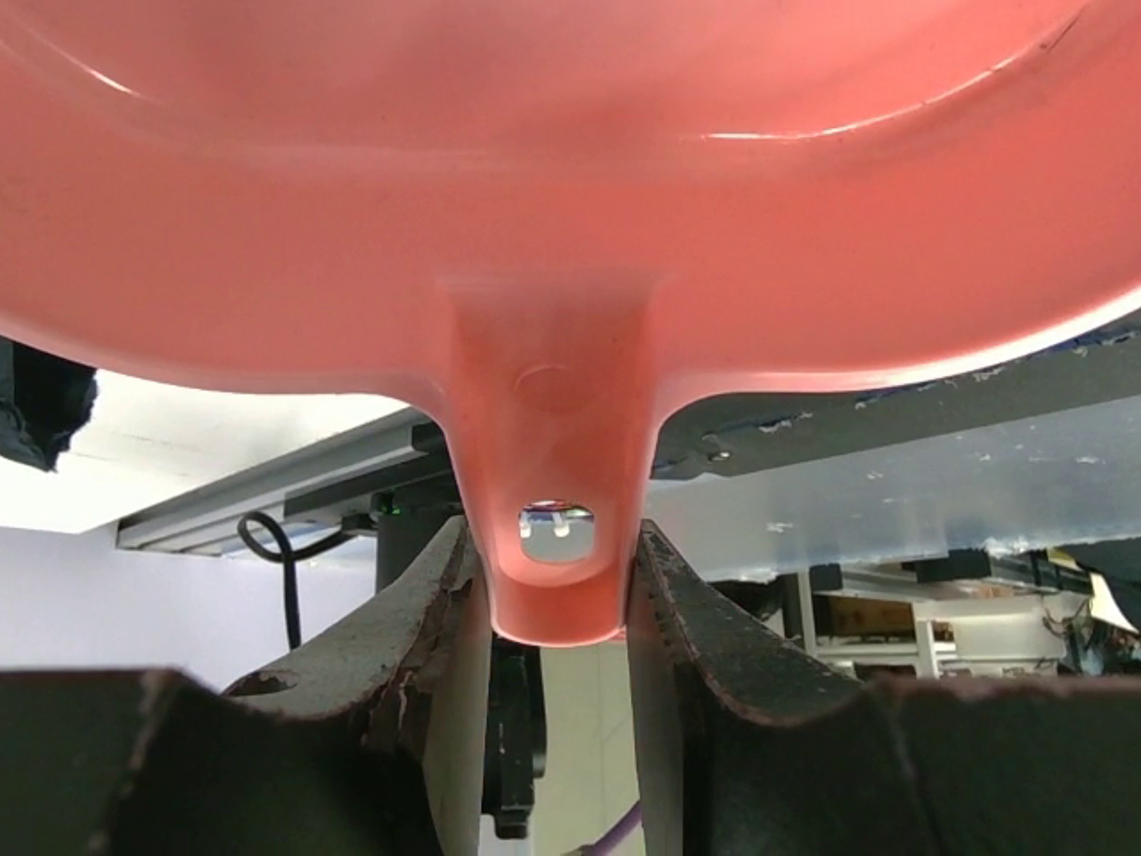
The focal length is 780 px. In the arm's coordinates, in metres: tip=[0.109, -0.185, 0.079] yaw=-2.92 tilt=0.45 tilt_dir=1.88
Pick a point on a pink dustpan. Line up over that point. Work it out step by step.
Pink dustpan: at (541, 214)
Going straight down, the gripper lands at: (551, 262)
Offset right in the picture: about -0.001 m
Offset up in the picture: about 0.059 m
Picture right, in the arm's axes = (cos(yaw), sin(yaw)) = (cos(-2.92), sin(-2.92)) = (-0.976, -0.220)
Picture up, in the arm's axes = (-sin(yaw), cos(yaw)) = (0.220, -0.976)
Move = offset right * picture right + offset up * picture up = -0.001 * (-0.976, -0.220) + 0.059 * (0.220, -0.976) = (0.014, -0.057) m
New position = tip + move = (0.109, -0.185) + (0.014, -0.057) = (0.123, -0.242) m
Distance to move = sqrt(0.014^2 + (-0.057)^2) = 0.059 m
Lined up before the move (within 0.02 m)? 0.059 >= 0.02, so no
